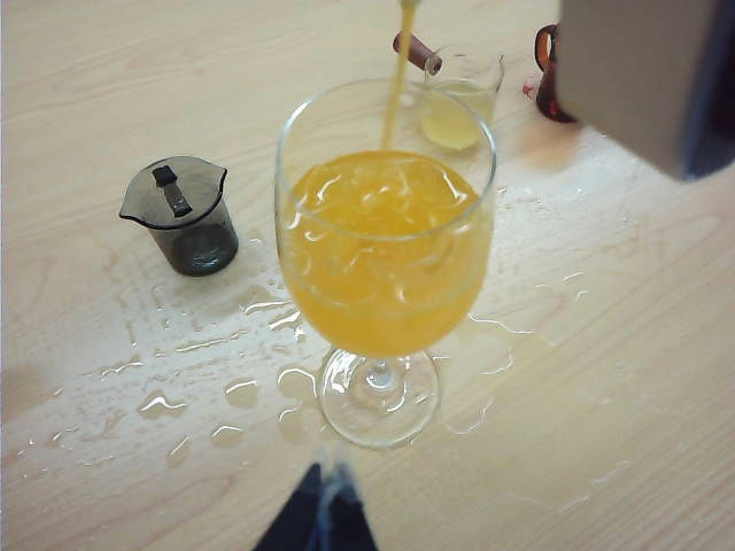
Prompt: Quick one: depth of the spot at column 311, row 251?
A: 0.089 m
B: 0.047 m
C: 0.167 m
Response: C

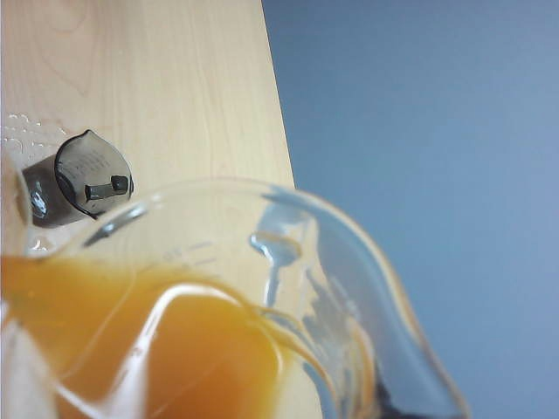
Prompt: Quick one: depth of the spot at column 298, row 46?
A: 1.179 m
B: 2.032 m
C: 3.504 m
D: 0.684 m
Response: D

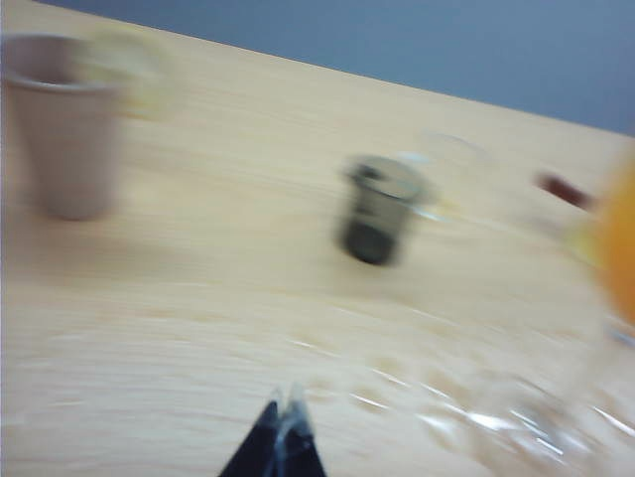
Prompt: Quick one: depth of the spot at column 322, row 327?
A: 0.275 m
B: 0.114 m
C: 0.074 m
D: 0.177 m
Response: A

